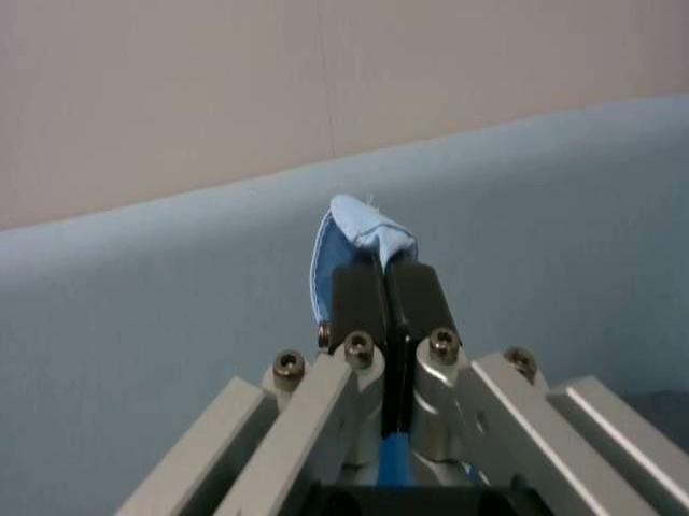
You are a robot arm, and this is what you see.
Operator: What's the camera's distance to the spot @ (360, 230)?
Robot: Approx. 13.9 centimetres.
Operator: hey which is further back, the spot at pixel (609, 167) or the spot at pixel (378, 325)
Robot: The spot at pixel (609, 167).
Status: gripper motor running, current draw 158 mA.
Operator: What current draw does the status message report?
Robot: The reported current draw is 158 mA.
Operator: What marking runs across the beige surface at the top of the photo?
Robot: A thin, dark, roughly vertical line runs down the beige surface.
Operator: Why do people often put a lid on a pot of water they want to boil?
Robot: The lid traps heat, so the water boils faster.
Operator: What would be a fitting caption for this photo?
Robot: A robotic gripper pinches a piece of light blue cloth between its black fingertips.
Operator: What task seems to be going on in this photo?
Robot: A gripper seems to be holding or picking up a piece of fabric.
